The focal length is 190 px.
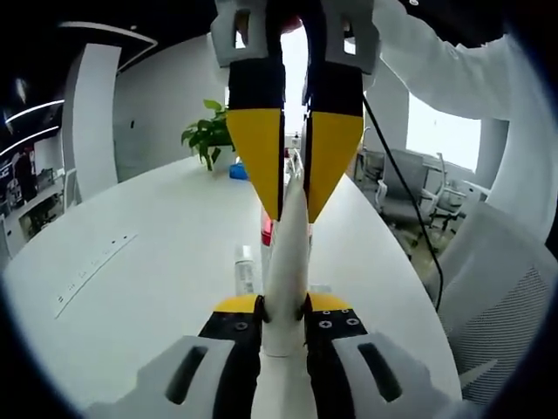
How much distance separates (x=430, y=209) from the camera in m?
1.519

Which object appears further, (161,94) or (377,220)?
(161,94)

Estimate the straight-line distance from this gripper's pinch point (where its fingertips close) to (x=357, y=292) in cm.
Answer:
16.6

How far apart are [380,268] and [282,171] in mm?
286

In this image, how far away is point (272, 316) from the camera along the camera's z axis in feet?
0.310

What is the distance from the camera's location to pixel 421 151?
2.023 metres

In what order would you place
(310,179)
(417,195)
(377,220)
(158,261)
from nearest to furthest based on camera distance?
(310,179) → (158,261) → (377,220) → (417,195)

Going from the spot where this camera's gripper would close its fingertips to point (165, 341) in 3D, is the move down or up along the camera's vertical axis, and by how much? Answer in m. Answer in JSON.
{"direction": "down", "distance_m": 0.101}

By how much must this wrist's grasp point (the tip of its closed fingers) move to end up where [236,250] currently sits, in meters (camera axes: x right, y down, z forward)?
(-0.075, 0.021, 0.178)

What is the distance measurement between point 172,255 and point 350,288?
29.9cm

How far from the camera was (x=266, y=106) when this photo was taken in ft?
0.197

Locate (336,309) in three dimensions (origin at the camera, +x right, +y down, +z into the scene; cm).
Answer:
(2.7, 5.0, 7.9)

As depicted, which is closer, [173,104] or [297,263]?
[297,263]

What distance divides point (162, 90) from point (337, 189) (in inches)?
118.89

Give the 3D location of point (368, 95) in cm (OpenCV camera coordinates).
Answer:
(109.1, -143.7, 183.8)

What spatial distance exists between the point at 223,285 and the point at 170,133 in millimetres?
2848

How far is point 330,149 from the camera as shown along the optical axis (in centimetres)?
6.6

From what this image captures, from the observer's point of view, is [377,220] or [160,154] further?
[160,154]

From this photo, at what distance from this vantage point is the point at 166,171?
2.891ft

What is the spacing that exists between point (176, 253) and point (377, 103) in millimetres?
2553

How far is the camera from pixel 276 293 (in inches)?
3.37

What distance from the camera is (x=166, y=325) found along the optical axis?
6.22 inches

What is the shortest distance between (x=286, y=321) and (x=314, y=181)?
82 millimetres

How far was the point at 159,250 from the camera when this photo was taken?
288 mm

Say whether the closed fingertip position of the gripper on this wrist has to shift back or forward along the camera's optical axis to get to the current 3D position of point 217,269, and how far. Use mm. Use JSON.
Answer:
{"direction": "forward", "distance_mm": 140}

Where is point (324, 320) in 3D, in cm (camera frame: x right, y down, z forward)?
(1.9, 5.0, 7.1)

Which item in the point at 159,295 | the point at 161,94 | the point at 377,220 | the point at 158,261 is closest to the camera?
the point at 159,295
